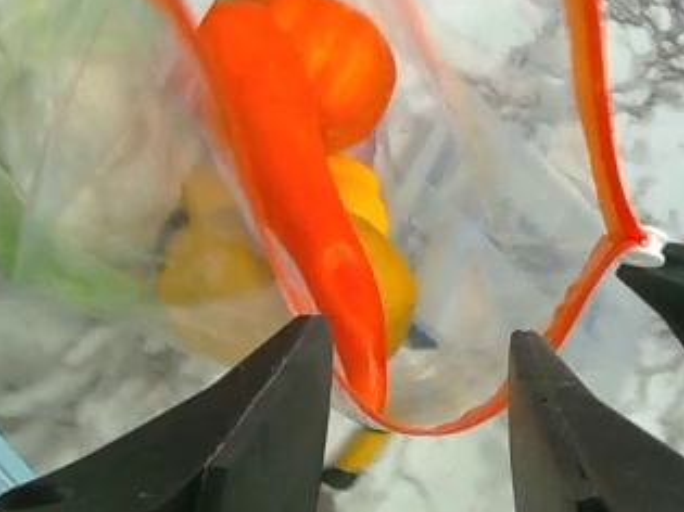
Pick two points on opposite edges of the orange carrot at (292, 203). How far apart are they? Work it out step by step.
True size: about 12.9 cm
Endpoints: (226, 2), (357, 396)
Apparent size = sqrt((357 - 226)^2 + (396 - 2)^2) = 415 px
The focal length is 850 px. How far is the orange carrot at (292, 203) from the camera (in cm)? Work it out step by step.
Distance from the camera = focal length * true size / apparent size = 850 * 12.9 / 415 = 26.4 cm
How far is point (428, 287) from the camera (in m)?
0.48
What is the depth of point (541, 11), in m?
0.60
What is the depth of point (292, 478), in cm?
11.2
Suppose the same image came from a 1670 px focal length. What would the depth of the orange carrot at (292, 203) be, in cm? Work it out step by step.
Distance from the camera = focal length * true size / apparent size = 1670 * 12.9 / 415 = 51.9 cm
